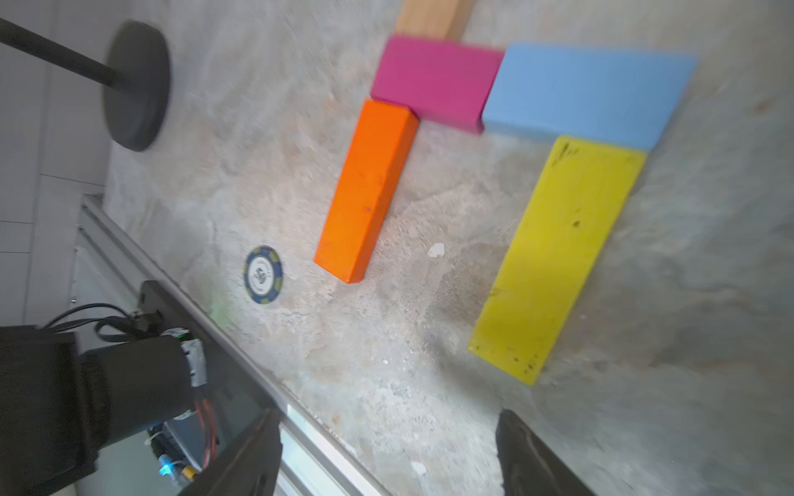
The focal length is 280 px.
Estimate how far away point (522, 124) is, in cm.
11.2
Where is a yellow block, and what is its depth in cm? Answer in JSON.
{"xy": [554, 257], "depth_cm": 10.8}
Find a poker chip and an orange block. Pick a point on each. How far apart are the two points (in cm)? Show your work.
Poker chip: pixel (263, 275), depth ≈ 20.6 cm
Orange block: pixel (366, 189), depth ≈ 14.8 cm
Difference across the image ≈ 9.2 cm
Depth difference = 20.6 - 14.8 = 5.8 cm
Total distance = √(difference across the image² + depth difference²) = √(9.2² + 5.8²) = 10.9 cm
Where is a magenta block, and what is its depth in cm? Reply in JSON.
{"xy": [434, 81], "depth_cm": 12.9}
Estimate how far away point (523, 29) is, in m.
0.125
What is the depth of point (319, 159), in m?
0.183
